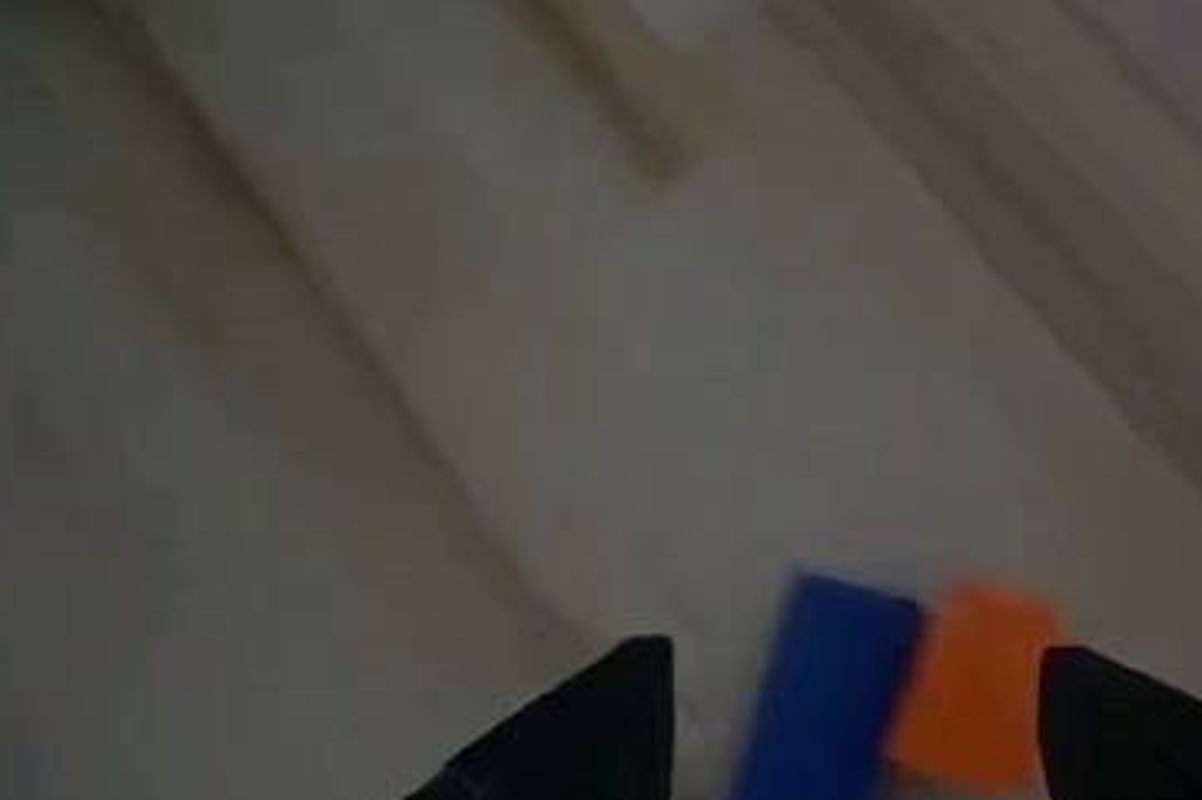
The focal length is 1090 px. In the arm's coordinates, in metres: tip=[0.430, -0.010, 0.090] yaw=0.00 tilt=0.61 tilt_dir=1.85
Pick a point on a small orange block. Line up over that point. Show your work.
Small orange block: at (974, 692)
Spot straight below the gripper: (911, 707)
Error right in the image ≈ 0.010 m
Error up in the image ≈ 0.002 m
Image right, in the arm's axes = (cos(yaw), sin(yaw)) = (cos(0.00), sin(0.00)) = (1.000, 0.000)
Image up, in the arm's axes = (-sin(yaw), cos(yaw)) = (0.000, 1.000)
Move = error right × image right + error up × image up = 0.010 × (1.000, 0.000) + 0.002 × (0.000, 1.000) = (0.010, 0.002) m
Goal = tip + move = (0.430, -0.010) + (0.010, 0.002) = (0.440, -0.008) m
Length of the move = √(0.010² + 0.002²) = 0.010 m
Already lined up (within 0.02 m)? 0.010 < 0.02, so yes
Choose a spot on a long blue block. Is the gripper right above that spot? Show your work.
Long blue block: at (798, 791)
Spot straight below the gripper: (911, 707)
Error right in the image ≈ -0.020 m
Error up in the image ≈ -0.014 m
Image right, in the arm's axes = (cos(yaw), sin(yaw)) = (cos(0.00), sin(0.00)) = (1.000, 0.000)
Image up, in the arm's axes = (-sin(yaw), cos(yaw)) = (0.000, 1.000)
Move = error right × image right + error up × image up = -0.020 × (1.000, 0.000) + (-0.014) × (0.000, 1.000) = (-0.020, -0.014) m
Goal = tip + move = (0.430, -0.010) + (-0.020, -0.014) = (0.410, -0.024) m
Length of the move = √((-0.020)² + (-0.014)²) = 0.024 m
Lined up (within 0.02 m)? 0.024 ≥ 0.02, so no
